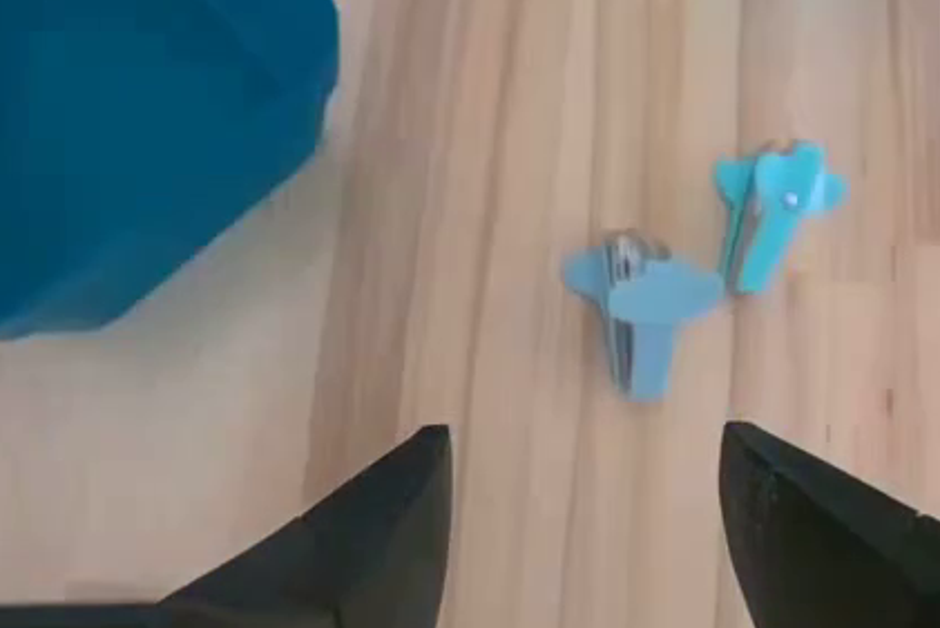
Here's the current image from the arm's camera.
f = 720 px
> How far does the light blue staple remover at pixel [650, 291] sit to either side of the jaws (metres)?
With respect to the gripper tips, the lateral displacement of the light blue staple remover at pixel [650, 291] is 0.03 m to the right.
> If we only count the gripper's forward direction, how far is the light blue staple remover at pixel [650, 291] from the fingertips (metres)?
In the gripper's forward direction, the gap from the tips to the light blue staple remover at pixel [650, 291] measures 0.11 m.
